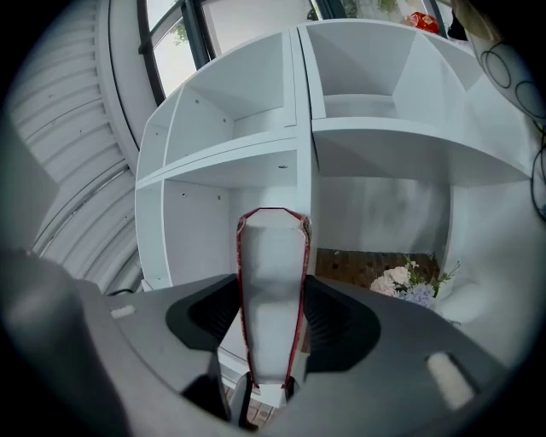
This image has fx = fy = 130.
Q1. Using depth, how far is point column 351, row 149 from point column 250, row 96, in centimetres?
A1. roughly 37.3 cm

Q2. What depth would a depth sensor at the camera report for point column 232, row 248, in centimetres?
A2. That's 47.5 cm.

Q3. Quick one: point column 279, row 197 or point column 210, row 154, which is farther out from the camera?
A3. Point column 279, row 197 is more distant.

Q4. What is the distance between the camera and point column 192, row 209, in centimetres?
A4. I'd estimate 32.5 cm.

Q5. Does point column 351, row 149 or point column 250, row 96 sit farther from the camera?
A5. Point column 250, row 96 is further away.

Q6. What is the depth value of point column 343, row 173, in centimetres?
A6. Somewhere near 27.1 cm.

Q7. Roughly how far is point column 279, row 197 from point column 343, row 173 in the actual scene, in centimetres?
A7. roughly 19.2 cm

